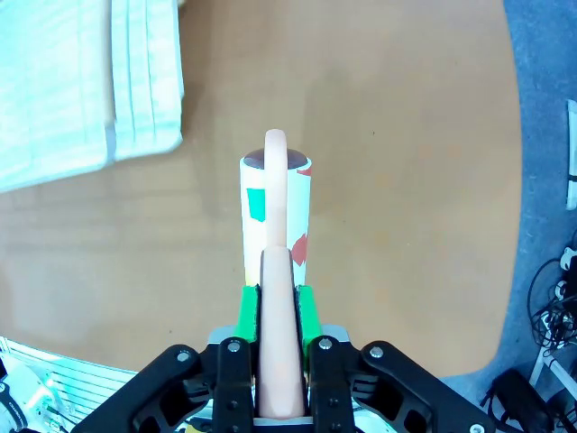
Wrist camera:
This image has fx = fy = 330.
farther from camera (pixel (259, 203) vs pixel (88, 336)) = pixel (88, 336)
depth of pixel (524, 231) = 863 millimeters
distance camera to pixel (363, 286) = 375 millimeters
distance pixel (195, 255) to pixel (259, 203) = 216 millimeters
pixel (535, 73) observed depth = 761 millimeters
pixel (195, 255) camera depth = 388 millimeters
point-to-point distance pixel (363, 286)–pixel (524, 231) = 831 millimeters
